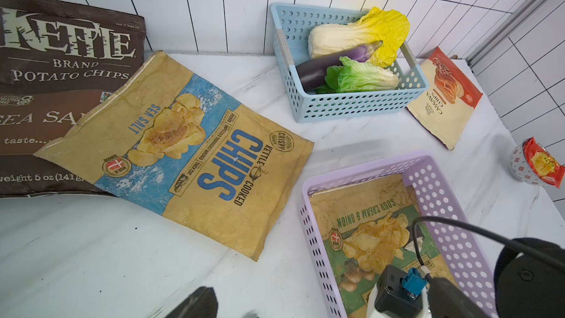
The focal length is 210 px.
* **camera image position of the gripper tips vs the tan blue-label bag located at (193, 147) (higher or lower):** lower
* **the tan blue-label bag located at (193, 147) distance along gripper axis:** 23.7 centimetres
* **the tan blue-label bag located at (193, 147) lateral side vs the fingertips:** left
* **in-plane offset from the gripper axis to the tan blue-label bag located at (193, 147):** 17.4 centimetres to the left and 2.2 centimetres down
